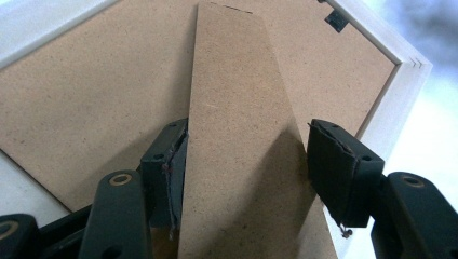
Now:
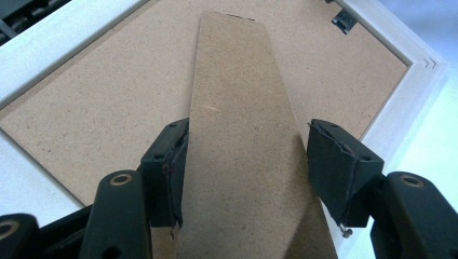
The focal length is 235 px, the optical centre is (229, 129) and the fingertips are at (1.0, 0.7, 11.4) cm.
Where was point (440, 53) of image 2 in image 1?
[424, 54]
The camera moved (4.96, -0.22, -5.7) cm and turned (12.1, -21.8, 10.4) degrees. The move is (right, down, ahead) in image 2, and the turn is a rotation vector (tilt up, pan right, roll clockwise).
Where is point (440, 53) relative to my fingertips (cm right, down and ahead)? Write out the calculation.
Same point in image 1: (424, 54)
Lens distortion: small
Corrected for the turn = (424, 54) rotated by (-12.1, 21.8, -10.4) degrees = (601, 22)
Shift in x = 601 - 440 = 161 px
Pixels from centre = 601 - 229 = 372 px
Depth = (focal length * move right - pixels from centre * move ahead) / shift = (235 * 4.96 - 372 * (-5.7)) / 161 = (1165.6 - (-2120.4)) / 161 = 3286 / 161 = 20.4 cm
Right of the camera ≈ 18.5 cm
Down from the camera ≈ -6.7 cm
Offset = (right, down, depth) - fingertips = (18.5, -6.7, 20.4) - (1.0, 0.7, 11.4) = (17.5, -7.4, 9.0) cm
Between the fingers? no
